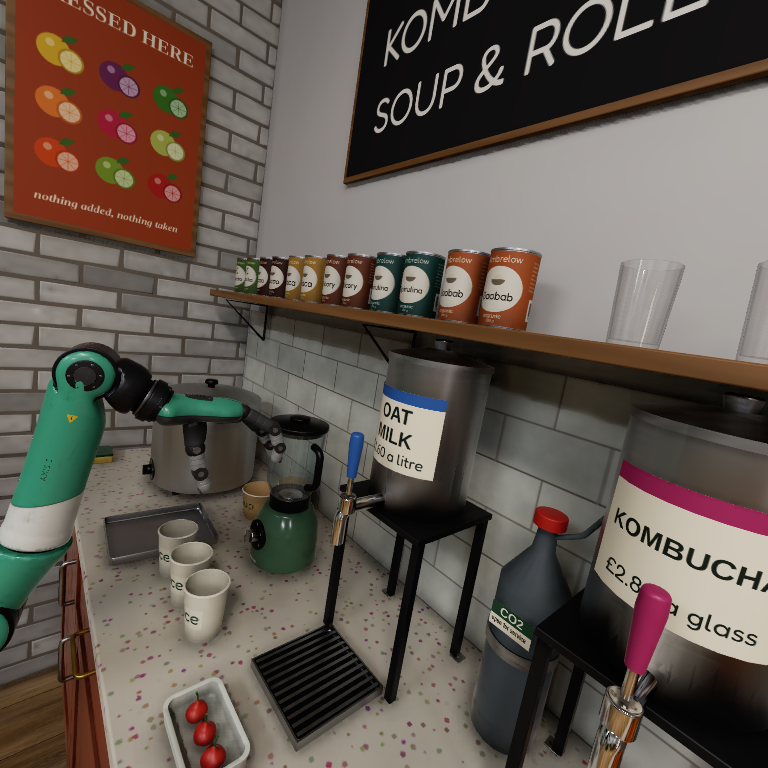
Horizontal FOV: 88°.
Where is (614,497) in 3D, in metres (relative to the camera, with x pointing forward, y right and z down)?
(0.456, 0.267, 0.131)

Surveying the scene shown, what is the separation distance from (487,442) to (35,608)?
1.809 meters

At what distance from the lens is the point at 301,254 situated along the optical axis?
1.422 m

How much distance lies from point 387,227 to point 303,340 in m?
0.508

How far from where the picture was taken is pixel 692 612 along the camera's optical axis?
14.65 inches

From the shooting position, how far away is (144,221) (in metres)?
1.410

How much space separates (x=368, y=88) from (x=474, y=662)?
145.7 cm

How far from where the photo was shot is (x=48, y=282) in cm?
129.9

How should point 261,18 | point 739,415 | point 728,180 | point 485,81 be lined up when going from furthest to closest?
point 261,18 > point 485,81 > point 728,180 > point 739,415

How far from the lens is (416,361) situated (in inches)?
25.49

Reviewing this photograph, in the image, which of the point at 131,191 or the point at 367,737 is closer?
the point at 367,737

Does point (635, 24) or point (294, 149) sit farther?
point (294, 149)

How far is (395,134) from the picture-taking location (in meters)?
1.031

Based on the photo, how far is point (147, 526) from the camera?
41.78 inches

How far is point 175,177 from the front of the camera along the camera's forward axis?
1.442 m

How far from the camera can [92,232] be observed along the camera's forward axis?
132.5 centimetres

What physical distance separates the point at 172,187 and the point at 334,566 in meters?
1.434

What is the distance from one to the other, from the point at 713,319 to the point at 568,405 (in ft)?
0.774

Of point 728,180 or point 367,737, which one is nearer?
point 728,180

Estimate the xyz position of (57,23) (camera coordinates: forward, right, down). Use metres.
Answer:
(1.167, -0.968, -1.069)

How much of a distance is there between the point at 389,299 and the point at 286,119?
1.137 meters

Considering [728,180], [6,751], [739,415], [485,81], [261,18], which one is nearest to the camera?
[739,415]

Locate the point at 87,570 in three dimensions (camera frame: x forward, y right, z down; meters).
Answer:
(0.874, -0.658, 0.414)
